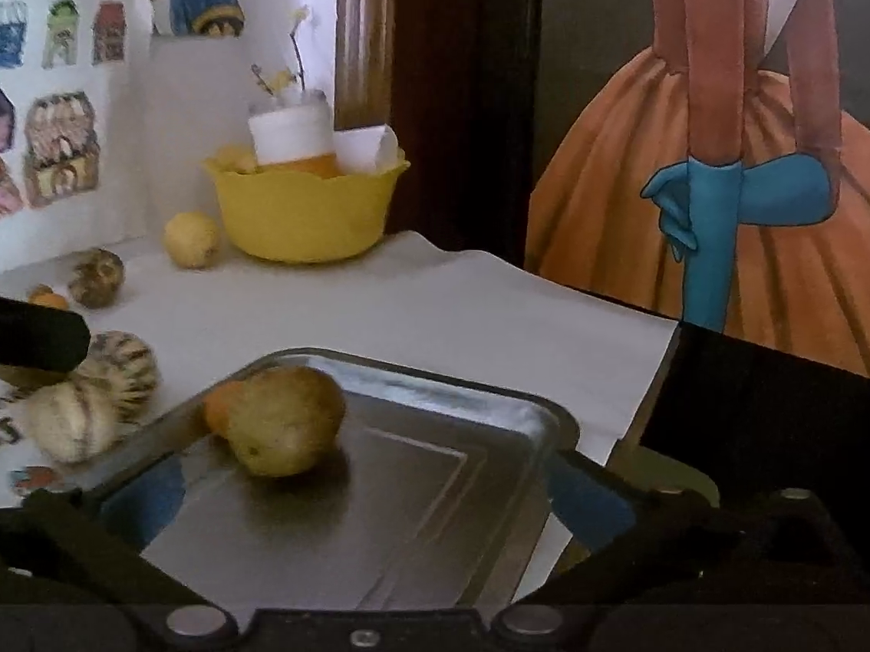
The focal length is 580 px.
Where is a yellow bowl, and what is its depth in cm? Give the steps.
Position in the image: (280, 215)
Edge pixels: (221, 212), (388, 210)
Apparent span = √((388 - 221)² + (212 - 210)²) = 167 px
True span ≈ 16.3 cm
Depth = focal length · true span / apparent span = 580 · 16.3 / 167 = 56.6 cm
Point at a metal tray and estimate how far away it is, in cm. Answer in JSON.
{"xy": [429, 513], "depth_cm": 25.2}
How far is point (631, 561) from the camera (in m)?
0.07
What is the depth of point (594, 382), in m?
0.37
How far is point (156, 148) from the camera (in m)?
0.55
